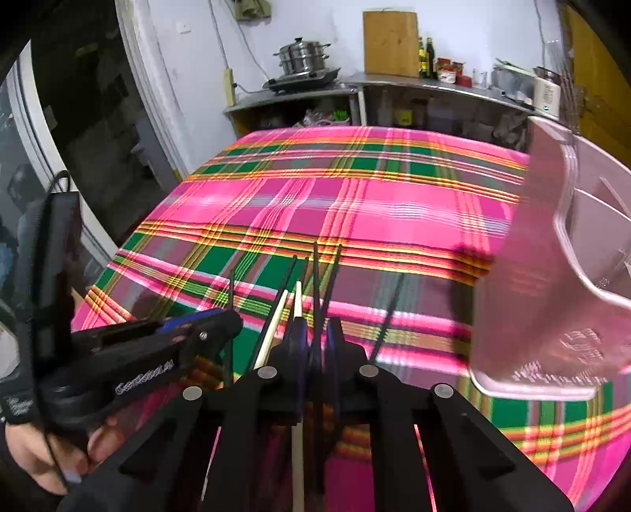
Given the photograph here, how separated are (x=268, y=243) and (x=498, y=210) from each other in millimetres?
263

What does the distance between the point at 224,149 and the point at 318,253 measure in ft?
1.372

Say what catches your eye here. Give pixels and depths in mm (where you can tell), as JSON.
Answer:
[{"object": "caddy", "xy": [552, 276]}, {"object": "tablecloth", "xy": [355, 205], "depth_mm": 254}]

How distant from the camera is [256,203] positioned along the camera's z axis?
11.54 inches

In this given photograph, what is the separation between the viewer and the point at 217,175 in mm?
382

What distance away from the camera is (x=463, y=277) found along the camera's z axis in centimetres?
17.2

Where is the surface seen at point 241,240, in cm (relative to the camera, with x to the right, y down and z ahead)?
(-7.8, -2.6, 25.1)

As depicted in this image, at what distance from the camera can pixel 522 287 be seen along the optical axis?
8.8 cm

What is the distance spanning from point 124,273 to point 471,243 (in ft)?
1.351

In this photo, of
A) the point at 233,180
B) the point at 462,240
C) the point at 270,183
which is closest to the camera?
the point at 462,240

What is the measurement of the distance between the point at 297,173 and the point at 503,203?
0.920 feet

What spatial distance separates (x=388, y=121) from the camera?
117.2 cm

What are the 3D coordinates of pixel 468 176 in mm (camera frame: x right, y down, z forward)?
(209, -120, 265)

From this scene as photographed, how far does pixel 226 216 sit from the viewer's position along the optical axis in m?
0.282

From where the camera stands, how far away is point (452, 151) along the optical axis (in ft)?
1.064

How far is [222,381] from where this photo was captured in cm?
15.4

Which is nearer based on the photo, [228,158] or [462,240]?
[462,240]

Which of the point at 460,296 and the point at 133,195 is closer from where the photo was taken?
the point at 460,296
